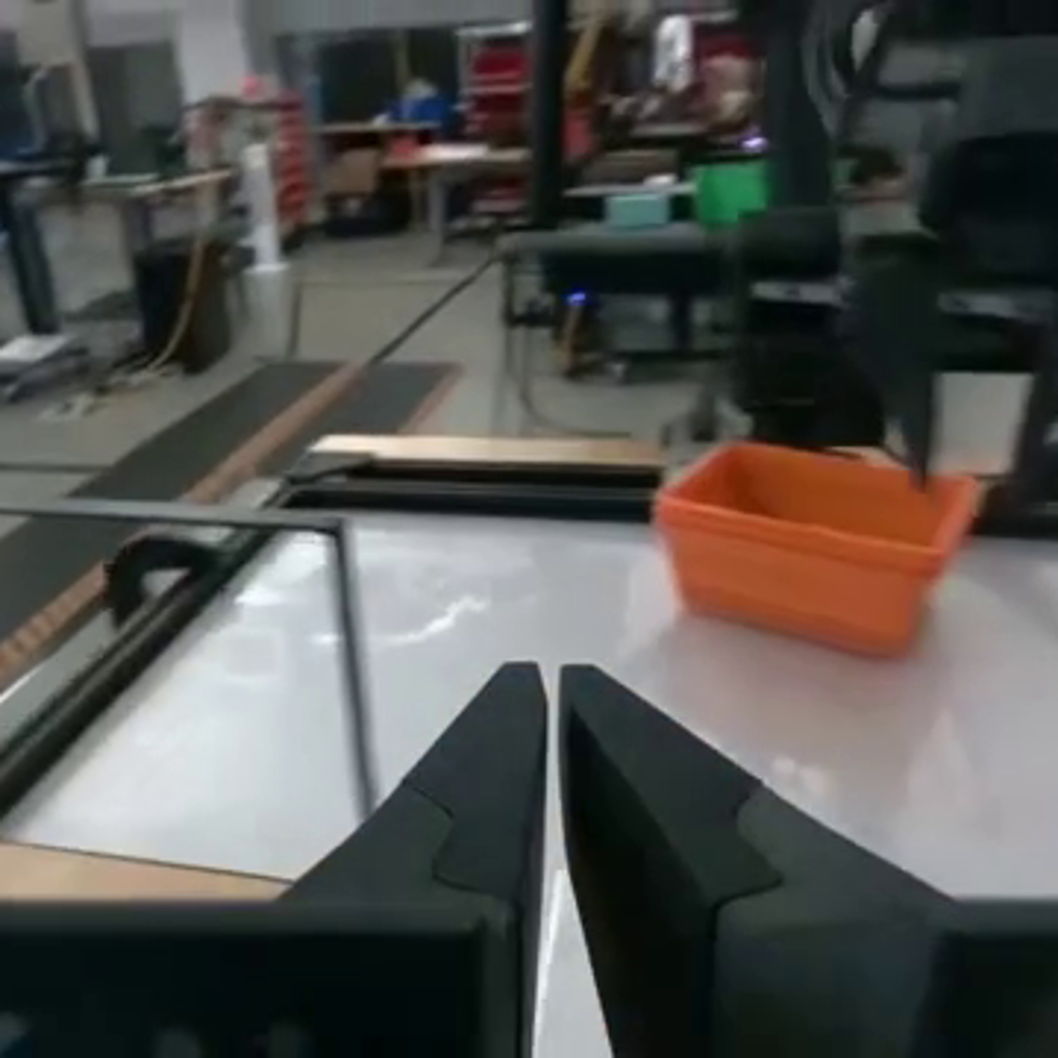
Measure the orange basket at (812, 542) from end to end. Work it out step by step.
Actual size ~ 14.5 cm
Edges: (659, 523), (943, 570)
Size in pixels = sqrt((943 - 659)**2 + (570 - 523)**2) = 288 px
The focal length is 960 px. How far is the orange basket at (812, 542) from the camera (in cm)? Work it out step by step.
Distance from the camera = focal length * actual size / size in pixels = 960 * 14.5 / 288 = 48.3 cm
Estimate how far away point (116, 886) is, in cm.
32.5
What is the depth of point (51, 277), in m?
3.83
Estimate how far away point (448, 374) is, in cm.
346.6
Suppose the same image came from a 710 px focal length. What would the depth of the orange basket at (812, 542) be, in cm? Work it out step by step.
Distance from the camera = focal length * actual size / size in pixels = 710 * 14.5 / 288 = 35.7 cm
